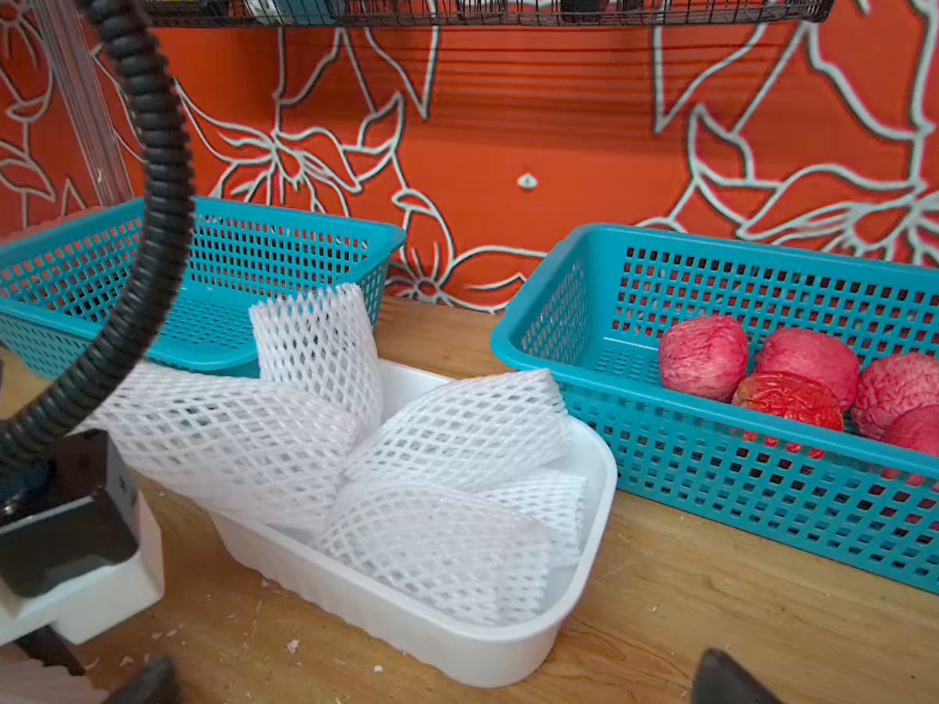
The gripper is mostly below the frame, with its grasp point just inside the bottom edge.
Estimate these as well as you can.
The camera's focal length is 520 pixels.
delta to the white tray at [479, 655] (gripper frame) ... Right by 0.7 inches, then down by 4.9 inches, then forward by 4.0 inches
